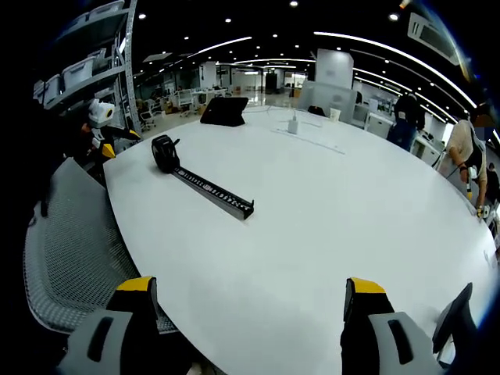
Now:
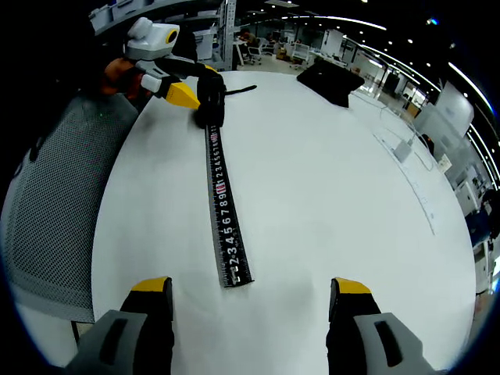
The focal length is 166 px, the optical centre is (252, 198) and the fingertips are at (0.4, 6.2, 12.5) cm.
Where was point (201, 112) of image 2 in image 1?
[164, 163]
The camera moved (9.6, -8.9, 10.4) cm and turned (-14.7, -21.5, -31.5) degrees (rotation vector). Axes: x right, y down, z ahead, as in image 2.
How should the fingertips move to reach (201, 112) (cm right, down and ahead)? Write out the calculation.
Match in image 1: (164, 163)
Lens distortion: too large to triangulate
Depth: about 23.8 cm
Right of the camera: about -8.3 cm
Down from the camera: about -14.1 cm
From the fingertips = (right, down, depth) - fingertips = (-8.3, -14.1, 23.8) - (0.4, 6.2, 12.5) = (-8.7, -20.3, 11.3) cm
Between the fingers? no
